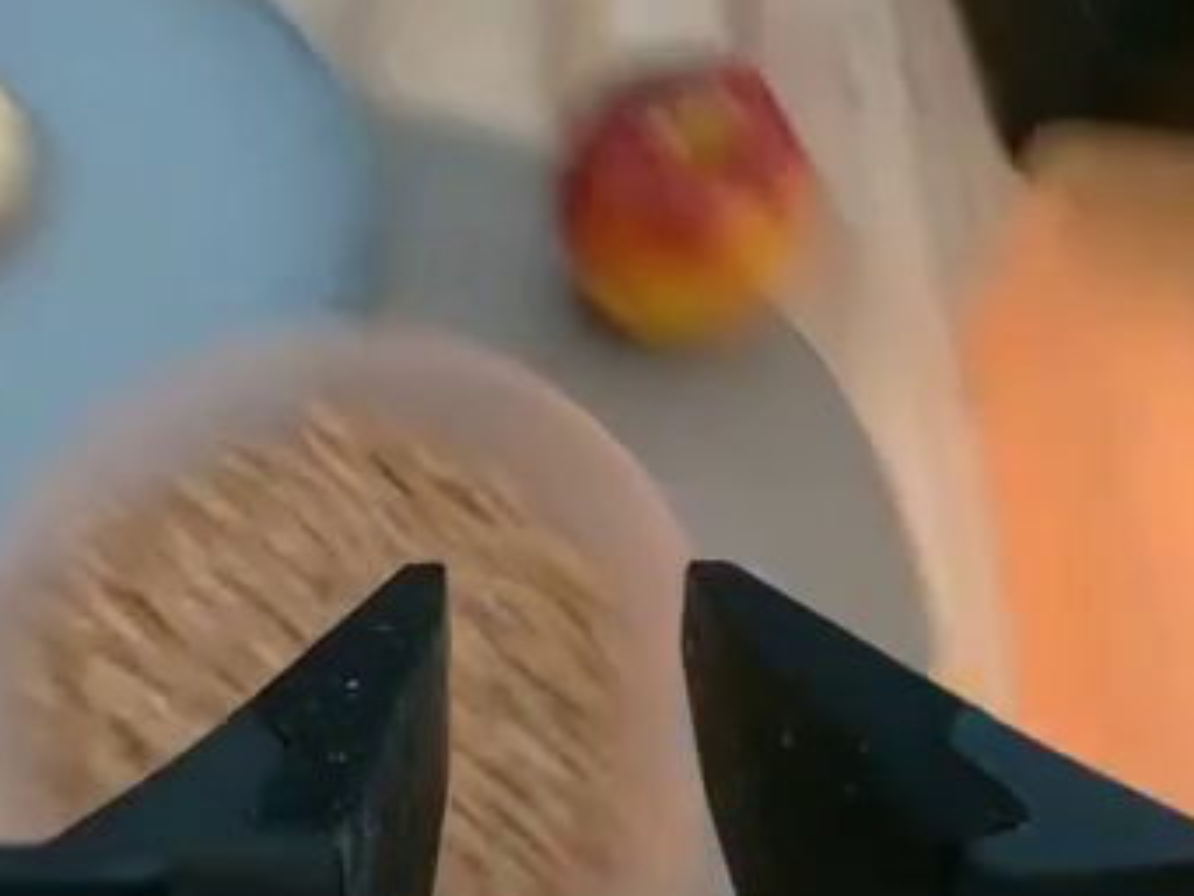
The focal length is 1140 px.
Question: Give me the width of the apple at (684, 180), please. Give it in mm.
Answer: roughly 70 millimeters

